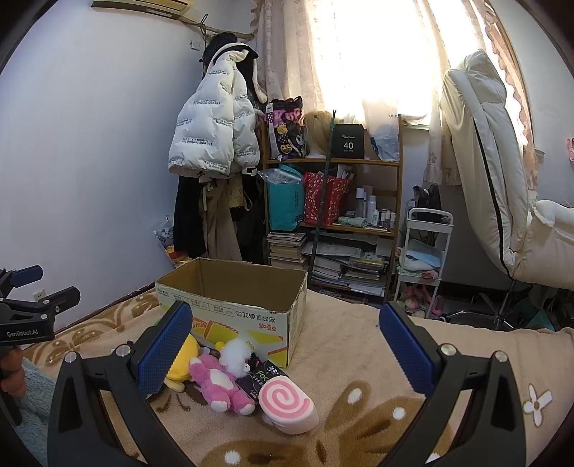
Answer this for the image: the white fluffy toy at <235, 356> closer to the camera than the pink plush bear at <220, 384>? Write 1 for yes and 0 for no.
0
Who is nearer to the camera, the point at <424, 178> or the black packet at <260, 377>? Reply in plain English.
Of the black packet at <260, 377> and the point at <424, 178>, the one nearer the lens is the black packet at <260, 377>.
How far away from the viewer does the point at <257, 226> sit? [millimetres] Reply in plain English.
Relative to the camera, the point at <257, 226> sits at a depth of 1307mm.
Checking: how far is the pink swirl-roll cushion at <287, 403> from my camera right now? [millimetres] Reply in plain English.
The depth of the pink swirl-roll cushion at <287, 403> is 203mm.
Camera distance of the point at <306, 225>? [millimetres] Reply in plain English.
The point at <306, 225> is at a depth of 1105mm.
How far do you reckon the pink swirl-roll cushion at <287, 403> is from the pink plush bear at <220, 384>? [millimetres] Reply in plain English.
Measured in 3D, the distance from the pink swirl-roll cushion at <287, 403> to the pink plush bear at <220, 384> is 89mm.
Find the depth of the point at <436, 88>. [millimetres] Reply in plain English.
The camera is separated from the point at <436, 88> by 728mm.
